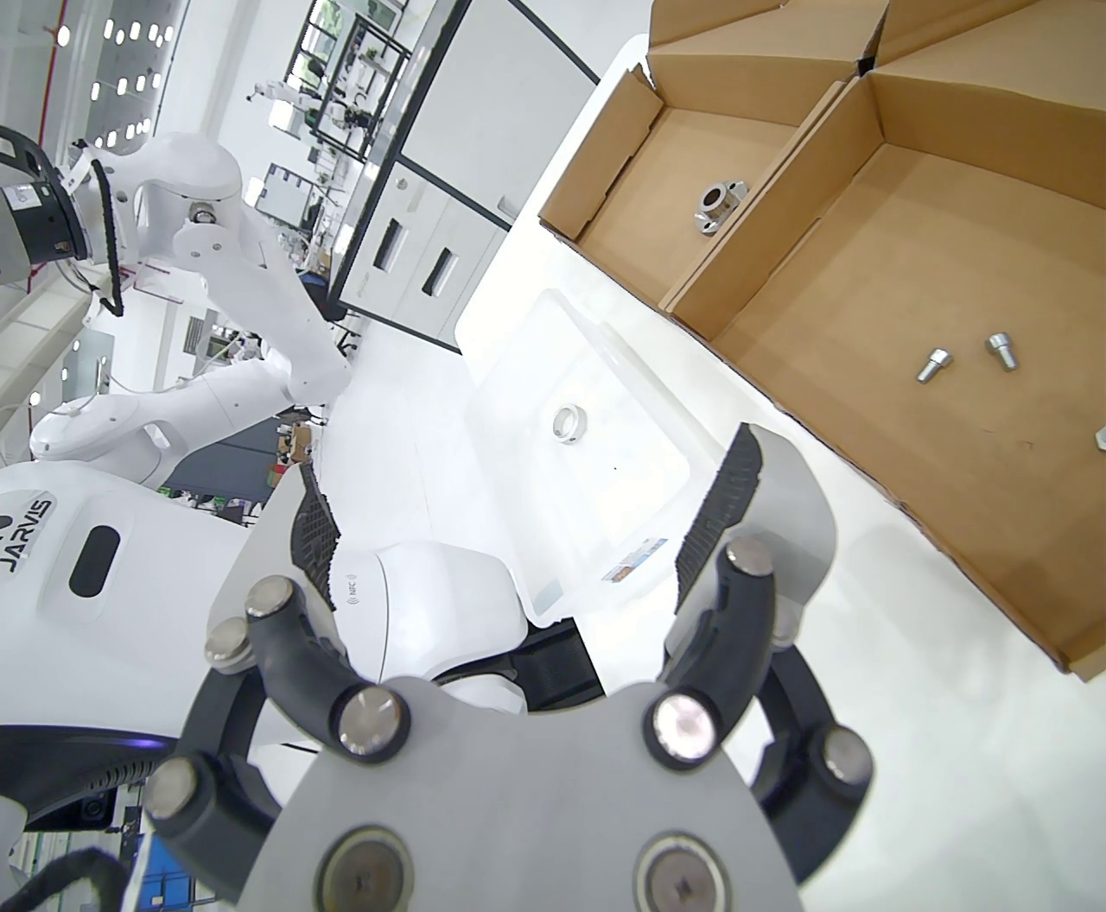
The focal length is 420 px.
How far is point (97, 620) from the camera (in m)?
0.311
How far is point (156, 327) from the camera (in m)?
5.164
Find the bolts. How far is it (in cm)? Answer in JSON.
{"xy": [934, 367], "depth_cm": 23.9}
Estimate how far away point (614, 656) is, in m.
0.383
